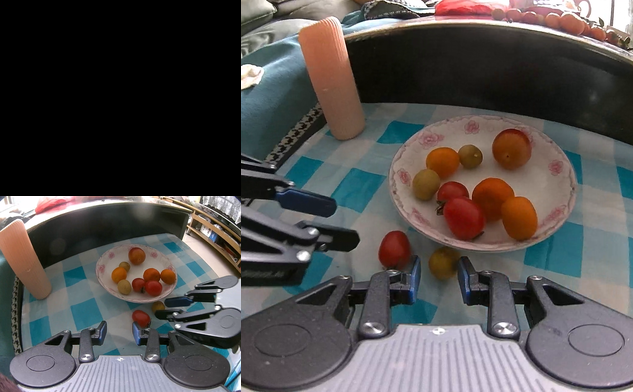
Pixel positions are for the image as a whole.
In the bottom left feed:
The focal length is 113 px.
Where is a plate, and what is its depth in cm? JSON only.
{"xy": [171, 267], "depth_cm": 24.1}
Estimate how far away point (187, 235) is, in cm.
103.2
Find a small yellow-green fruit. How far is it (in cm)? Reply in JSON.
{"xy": [158, 306], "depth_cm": 20.1}
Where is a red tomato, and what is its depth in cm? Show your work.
Location: (141, 318)
Edge pixels: (133, 311), (149, 324)
Size in the image = sqrt((149 - 133)^2 + (324 - 311)^2) = 21 px
True size ≈ 3.6 cm
Distance = focal length * true size / size in the image = 113 * 3.6 / 21 = 19.4 cm
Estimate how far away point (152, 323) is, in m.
0.20
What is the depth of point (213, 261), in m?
0.80
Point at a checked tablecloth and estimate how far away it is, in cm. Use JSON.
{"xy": [84, 310], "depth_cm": 21.5}
